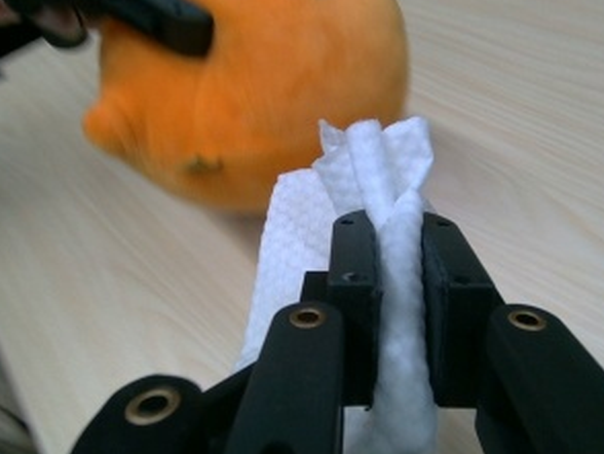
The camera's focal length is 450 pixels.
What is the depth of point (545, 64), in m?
0.306
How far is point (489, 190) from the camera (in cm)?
24.6
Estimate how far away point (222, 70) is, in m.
0.175
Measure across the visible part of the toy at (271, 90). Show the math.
Real size ≈ 13.3 cm
Edge pixels: (99, 90), (407, 90)
Size in pixels = 407 - 99 = 308 px
